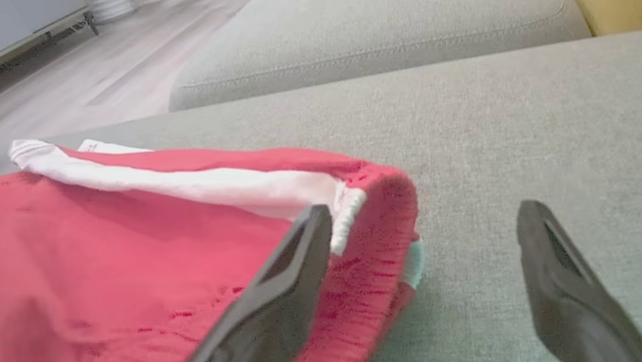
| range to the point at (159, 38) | 2.57 m. |
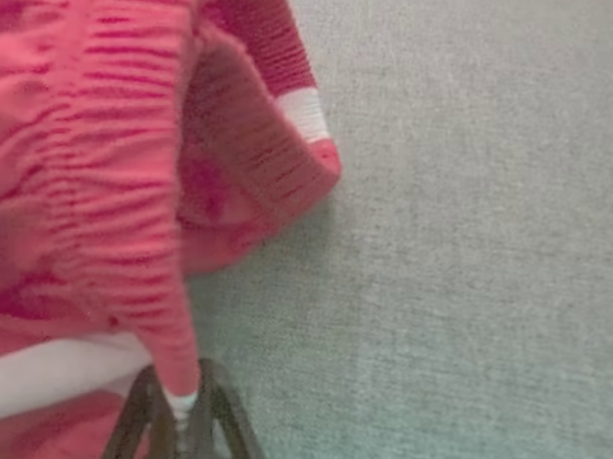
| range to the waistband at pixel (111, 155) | 0.09 m. |
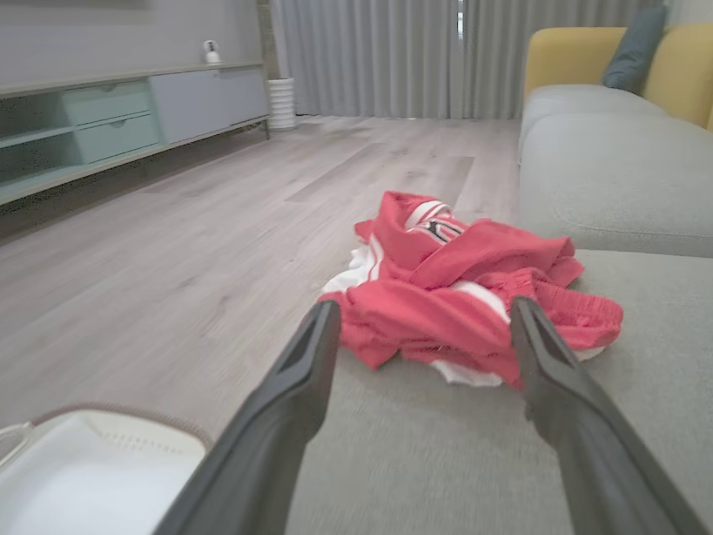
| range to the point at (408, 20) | 3.50 m. |
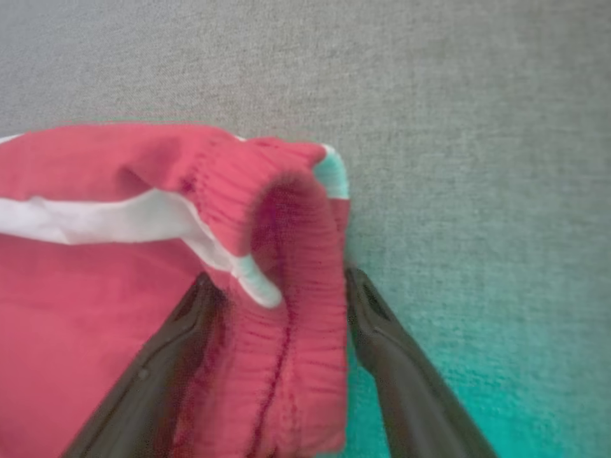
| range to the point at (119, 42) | 0.17 m. |
